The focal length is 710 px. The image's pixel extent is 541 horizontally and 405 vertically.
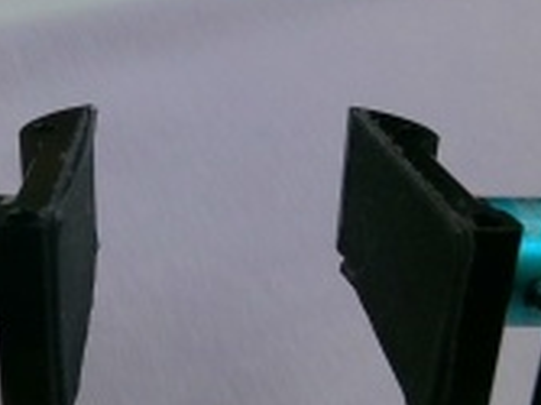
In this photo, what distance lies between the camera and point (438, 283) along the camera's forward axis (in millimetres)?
80

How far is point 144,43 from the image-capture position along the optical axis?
25.8cm

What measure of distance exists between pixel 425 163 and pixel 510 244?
0.017 metres

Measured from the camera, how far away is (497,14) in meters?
0.359

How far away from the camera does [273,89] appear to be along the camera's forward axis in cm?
26.4

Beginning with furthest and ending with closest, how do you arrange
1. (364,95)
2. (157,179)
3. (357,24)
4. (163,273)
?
(357,24)
(364,95)
(157,179)
(163,273)

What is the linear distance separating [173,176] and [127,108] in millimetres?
32

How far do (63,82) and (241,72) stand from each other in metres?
0.069

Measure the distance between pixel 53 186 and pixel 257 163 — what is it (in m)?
0.162

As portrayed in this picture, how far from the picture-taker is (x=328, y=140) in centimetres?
25.5

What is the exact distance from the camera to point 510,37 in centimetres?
34.7

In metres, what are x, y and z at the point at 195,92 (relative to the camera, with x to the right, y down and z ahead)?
(-0.027, -0.039, 0.249)

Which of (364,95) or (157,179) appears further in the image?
(364,95)

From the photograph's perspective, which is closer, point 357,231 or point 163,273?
point 357,231

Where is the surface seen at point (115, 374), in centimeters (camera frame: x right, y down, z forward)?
(-3.8, 4.2, 17.3)

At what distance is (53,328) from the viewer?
0.237 feet

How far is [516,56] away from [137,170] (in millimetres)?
202

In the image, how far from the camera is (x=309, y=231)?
0.225 m

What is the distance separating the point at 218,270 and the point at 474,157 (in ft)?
0.398

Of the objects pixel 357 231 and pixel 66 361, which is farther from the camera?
pixel 357 231

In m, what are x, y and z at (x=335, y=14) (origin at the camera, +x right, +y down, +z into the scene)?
(0.028, -0.083, 0.313)

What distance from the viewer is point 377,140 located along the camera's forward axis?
0.313 feet

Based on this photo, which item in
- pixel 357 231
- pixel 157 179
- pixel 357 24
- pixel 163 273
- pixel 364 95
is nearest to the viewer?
pixel 357 231
